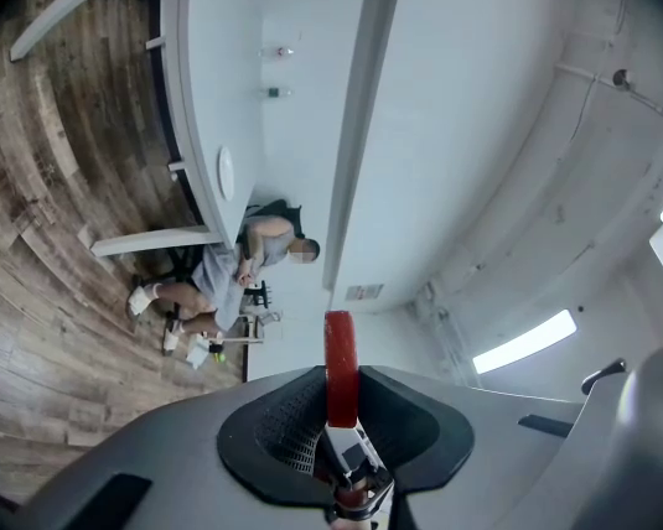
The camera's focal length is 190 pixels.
I'd like the distance from the camera to the spot at pixel (415, 352). Tell me briefly. Answer: It's about 287 cm away.
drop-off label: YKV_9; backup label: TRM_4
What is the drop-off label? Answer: The drop-off label is YKV_9.
For the log: distance between the plate @ (226, 172) and the spot at pixel (425, 157)? Tell me briefly. Answer: Just about 144 cm.
How much farther off is the spot at pixel (191, 213) than the plate @ (226, 172)? Tell me briefly. Answer: by 92 cm
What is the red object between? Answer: The red object is held between the gripper's two black fingers.
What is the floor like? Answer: Brown wood-look planks
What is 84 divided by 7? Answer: 84 divided by 7 is 12.
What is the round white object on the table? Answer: A plate
